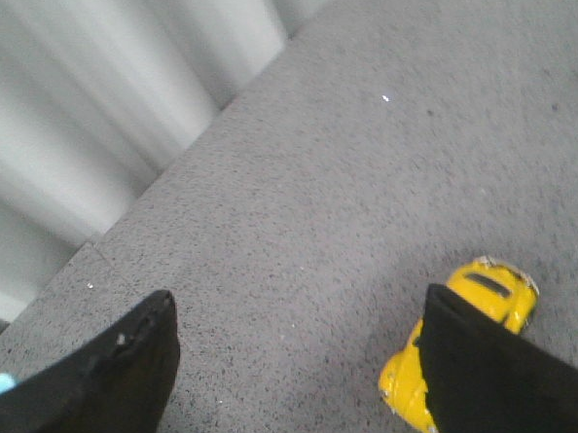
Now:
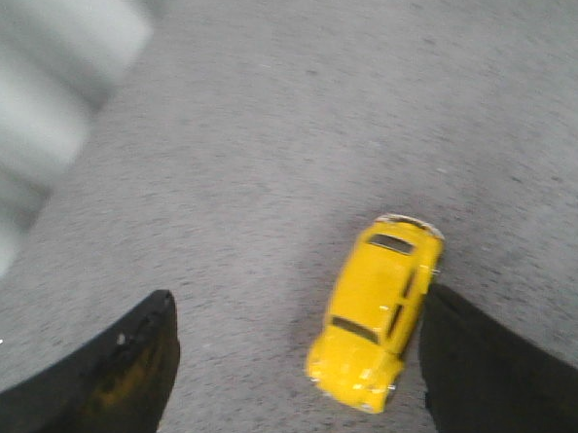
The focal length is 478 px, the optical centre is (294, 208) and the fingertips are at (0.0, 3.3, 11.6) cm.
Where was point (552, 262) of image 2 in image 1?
out of view
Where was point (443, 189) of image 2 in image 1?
[546, 247]
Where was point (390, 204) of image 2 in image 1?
[489, 250]
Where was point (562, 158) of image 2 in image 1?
out of view
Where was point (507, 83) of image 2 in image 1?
out of view
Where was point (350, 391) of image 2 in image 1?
[418, 414]
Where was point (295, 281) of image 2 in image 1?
[379, 299]
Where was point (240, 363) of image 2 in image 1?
[312, 360]
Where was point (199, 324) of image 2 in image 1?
[278, 315]
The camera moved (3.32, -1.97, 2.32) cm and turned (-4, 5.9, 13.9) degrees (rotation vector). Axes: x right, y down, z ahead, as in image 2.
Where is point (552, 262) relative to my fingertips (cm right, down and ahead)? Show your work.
In image 1: out of view, so can't triangulate
Depth by eye ≈ 25.2 cm
Right of the camera ≈ 13.4 cm
Down from the camera ≈ 2.8 cm
Offset = (right, down, depth) - fingertips = (13.4, 2.8, 25.2) - (0.0, 3.3, 11.6) = (13.4, -0.5, 13.6) cm
Between the fingers? no
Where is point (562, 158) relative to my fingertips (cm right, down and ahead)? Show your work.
In image 1: out of view, so can't triangulate
Depth by eye ≈ 27.1 cm
Right of the camera ≈ 15.0 cm
Down from the camera ≈ -2.8 cm
Offset = (right, down, depth) - fingertips = (15.0, -2.8, 27.1) - (0.0, 3.3, 11.6) = (15.0, -6.1, 15.5) cm
Between the fingers? no
